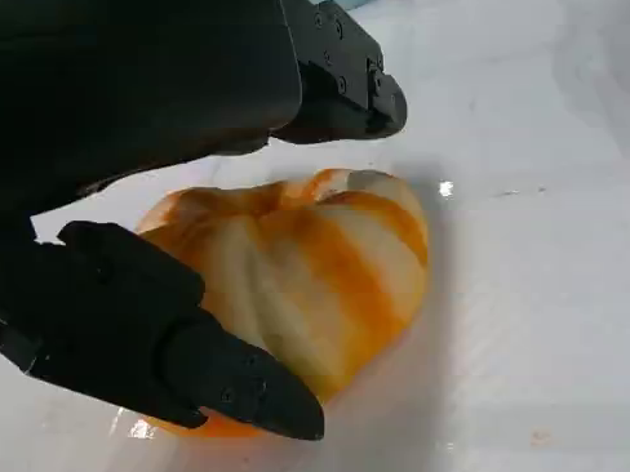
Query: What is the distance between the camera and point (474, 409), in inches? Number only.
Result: 5.3
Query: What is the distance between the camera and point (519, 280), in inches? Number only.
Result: 6.3
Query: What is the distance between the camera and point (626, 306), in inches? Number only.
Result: 5.6
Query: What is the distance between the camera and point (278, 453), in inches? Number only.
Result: 5.7
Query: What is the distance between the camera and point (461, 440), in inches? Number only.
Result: 5.1
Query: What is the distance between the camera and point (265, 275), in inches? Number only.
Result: 5.3
